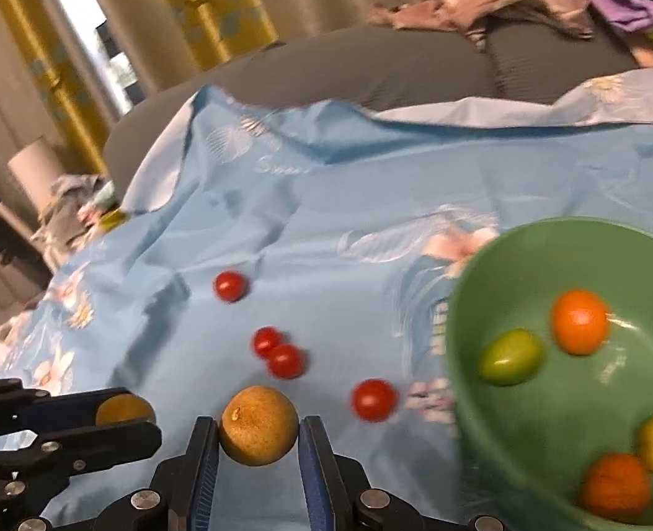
- Tell me the distance between the camera and the surface at (309, 406). Answer in a sentence.
- That's 25.9 centimeters.
- Tell me the distance between the camera and the surface at (145, 513). Answer in a sentence.
- That's 6.0 centimeters.
- Tell me the distance between the camera and the orange fruit @ (578, 321). Answer in a sentence.
- That's 21.5 centimeters.
- Tell me the distance between the camera and the surface at (515, 74). Answer in a sentence.
- That's 49.7 centimeters.
- Tell me the distance between the camera and the surface at (492, 213). Answer in a sentence.
- That's 36.7 centimeters.
- Tell me the distance between the camera and the surface at (268, 360). Answer in a sentence.
- That's 28.5 centimeters.
